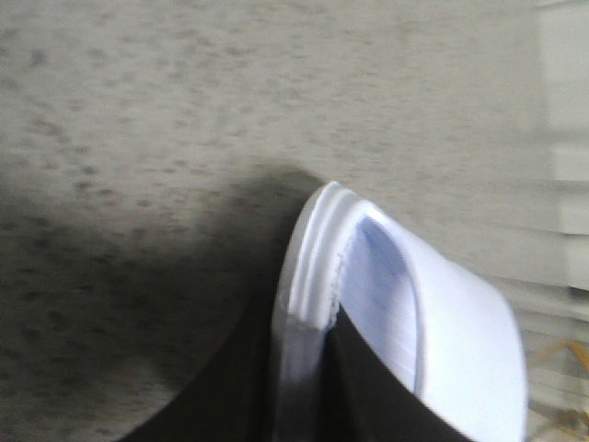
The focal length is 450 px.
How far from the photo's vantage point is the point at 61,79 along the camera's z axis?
10.0 cm

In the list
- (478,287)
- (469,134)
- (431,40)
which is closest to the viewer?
(478,287)

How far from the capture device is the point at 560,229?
64.4cm

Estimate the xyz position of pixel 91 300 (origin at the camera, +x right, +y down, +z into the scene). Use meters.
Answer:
(-0.049, 0.024, 0.110)

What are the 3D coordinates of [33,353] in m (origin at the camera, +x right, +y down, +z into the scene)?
(-0.058, 0.033, 0.101)

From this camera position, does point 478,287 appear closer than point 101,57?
No

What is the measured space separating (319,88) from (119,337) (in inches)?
4.37

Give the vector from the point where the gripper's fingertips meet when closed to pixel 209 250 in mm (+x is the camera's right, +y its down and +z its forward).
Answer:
(-26, -19, 22)

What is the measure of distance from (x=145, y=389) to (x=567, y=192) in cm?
64.7

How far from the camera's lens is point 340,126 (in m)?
0.188

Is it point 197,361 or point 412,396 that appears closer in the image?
point 412,396

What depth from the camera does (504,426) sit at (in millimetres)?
139

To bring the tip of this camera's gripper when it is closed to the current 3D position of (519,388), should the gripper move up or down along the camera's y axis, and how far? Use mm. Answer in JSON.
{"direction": "down", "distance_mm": 27}

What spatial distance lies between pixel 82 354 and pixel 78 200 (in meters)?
0.037

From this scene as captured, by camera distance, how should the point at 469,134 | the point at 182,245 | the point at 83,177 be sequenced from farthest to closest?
the point at 469,134 → the point at 182,245 → the point at 83,177

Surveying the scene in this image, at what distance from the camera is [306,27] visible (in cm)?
16.4

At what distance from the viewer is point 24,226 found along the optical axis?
0.319 ft

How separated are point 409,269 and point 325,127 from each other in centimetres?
7.4

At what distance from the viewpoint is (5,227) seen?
0.094m

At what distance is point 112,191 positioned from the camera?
0.112 meters

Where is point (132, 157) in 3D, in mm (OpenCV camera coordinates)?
(-41, -11, 115)

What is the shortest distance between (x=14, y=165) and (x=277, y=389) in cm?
7.0

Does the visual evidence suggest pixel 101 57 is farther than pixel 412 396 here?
Yes

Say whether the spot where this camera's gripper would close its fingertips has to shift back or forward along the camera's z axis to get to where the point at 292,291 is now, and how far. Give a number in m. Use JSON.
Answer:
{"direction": "back", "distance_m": 0.023}

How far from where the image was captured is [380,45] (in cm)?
20.6

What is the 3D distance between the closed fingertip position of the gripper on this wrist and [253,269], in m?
0.042

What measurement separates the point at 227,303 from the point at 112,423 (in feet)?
0.148
